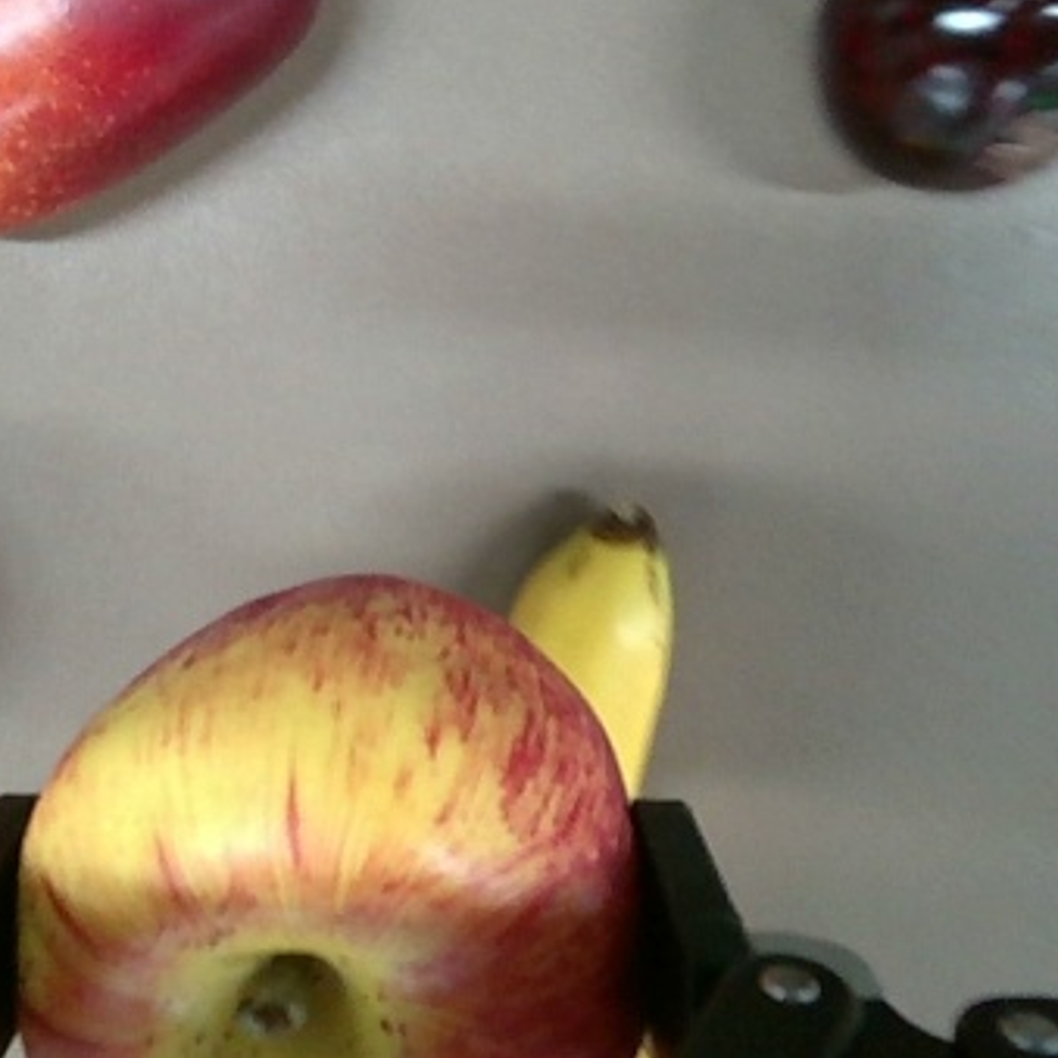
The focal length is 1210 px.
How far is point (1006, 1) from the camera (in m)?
0.22
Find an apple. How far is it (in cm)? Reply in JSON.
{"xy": [326, 872], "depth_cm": 11.4}
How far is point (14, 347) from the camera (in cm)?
28.8
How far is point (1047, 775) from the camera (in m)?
0.30
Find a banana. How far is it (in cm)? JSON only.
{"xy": [597, 607], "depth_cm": 25.9}
